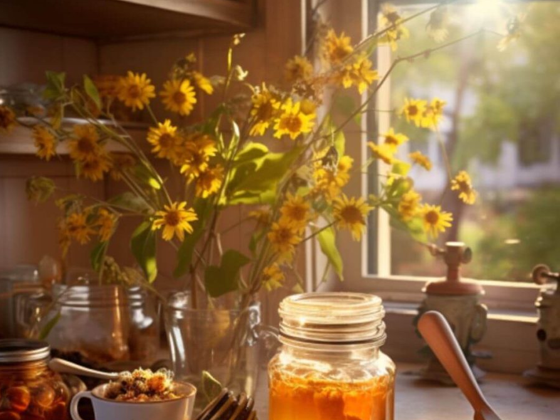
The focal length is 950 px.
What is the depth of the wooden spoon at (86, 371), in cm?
117.4
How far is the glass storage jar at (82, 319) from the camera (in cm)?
144.5
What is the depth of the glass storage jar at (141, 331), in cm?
150.8
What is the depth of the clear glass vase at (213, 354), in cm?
126.7
